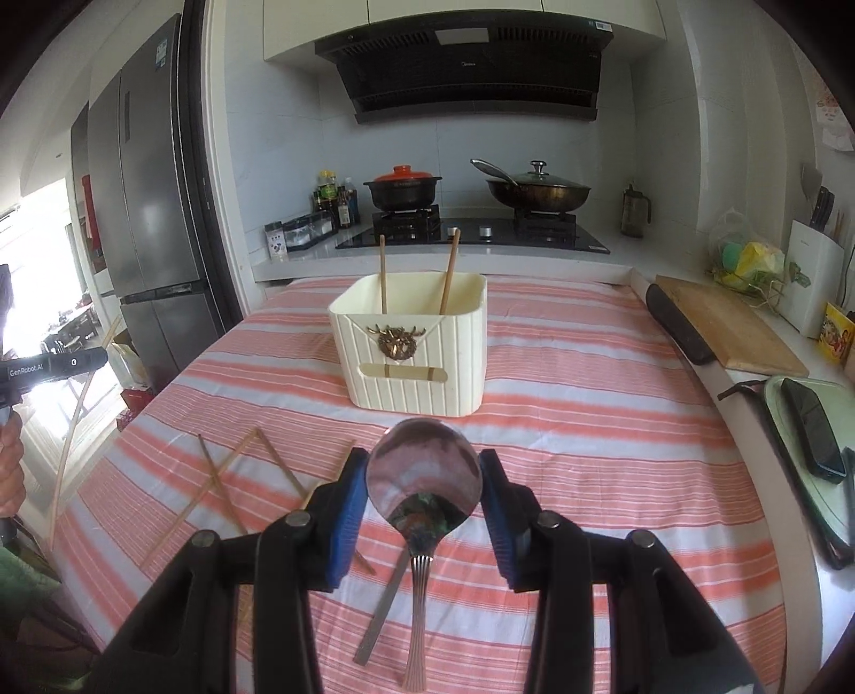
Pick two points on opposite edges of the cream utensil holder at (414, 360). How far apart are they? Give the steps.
Real size ≈ 15.9 cm
Edges: (336, 344), (486, 344)
Apparent size = 486 - 336 = 150 px
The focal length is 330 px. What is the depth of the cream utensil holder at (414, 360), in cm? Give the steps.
Depth = focal length · real size / apparent size = 330 · 15.9 / 150 = 35.0 cm
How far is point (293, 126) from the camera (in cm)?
90.3
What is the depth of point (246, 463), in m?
0.33
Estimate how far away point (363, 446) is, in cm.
34.0
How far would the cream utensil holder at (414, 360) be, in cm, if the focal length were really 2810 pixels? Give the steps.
Depth = focal length · real size / apparent size = 2810 · 15.9 / 150 = 297.9 cm
